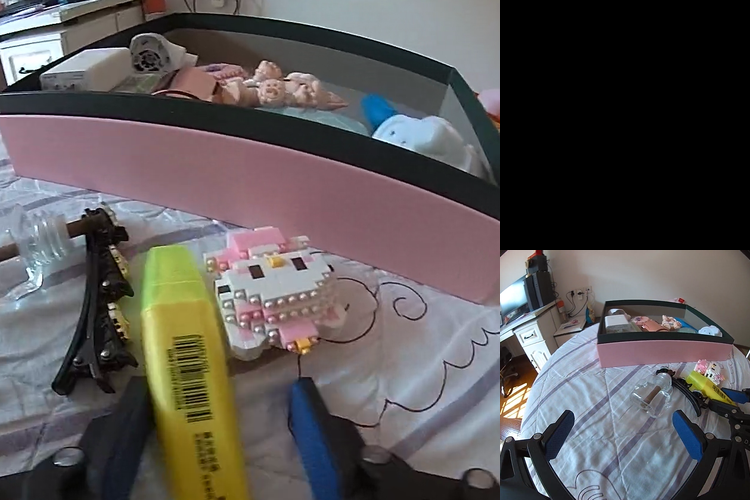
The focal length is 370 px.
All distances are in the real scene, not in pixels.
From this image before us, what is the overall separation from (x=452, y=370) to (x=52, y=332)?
0.16m

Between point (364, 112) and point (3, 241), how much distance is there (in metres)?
0.26

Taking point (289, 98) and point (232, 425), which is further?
point (289, 98)

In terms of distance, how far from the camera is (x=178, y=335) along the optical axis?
0.11 metres

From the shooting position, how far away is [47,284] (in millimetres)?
139

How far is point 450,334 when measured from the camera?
0.14 m

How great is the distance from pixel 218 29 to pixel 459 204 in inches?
11.74

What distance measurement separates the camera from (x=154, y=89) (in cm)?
20.9

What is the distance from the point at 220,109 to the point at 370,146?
0.06m

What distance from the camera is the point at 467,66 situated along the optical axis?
3.227 ft

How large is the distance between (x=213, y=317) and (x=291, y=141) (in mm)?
73

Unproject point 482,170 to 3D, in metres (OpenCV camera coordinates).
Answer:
(0.113, -0.042, 0.150)

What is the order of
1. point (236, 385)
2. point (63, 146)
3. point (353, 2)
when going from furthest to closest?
point (353, 2) → point (63, 146) → point (236, 385)

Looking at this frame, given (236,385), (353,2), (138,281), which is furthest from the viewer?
(353,2)

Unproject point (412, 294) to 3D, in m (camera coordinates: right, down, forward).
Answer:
(0.072, 0.018, 0.150)

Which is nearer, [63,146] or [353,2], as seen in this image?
[63,146]

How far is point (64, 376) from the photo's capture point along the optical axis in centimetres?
10.5

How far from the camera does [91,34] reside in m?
0.89

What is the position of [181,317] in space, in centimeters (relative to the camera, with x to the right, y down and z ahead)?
(-2.1, 2.1, 11.3)

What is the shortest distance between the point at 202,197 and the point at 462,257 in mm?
120

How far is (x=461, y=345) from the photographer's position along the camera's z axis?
0.13m

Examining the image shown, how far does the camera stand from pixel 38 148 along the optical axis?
7.00 inches

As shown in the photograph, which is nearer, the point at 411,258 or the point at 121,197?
the point at 411,258
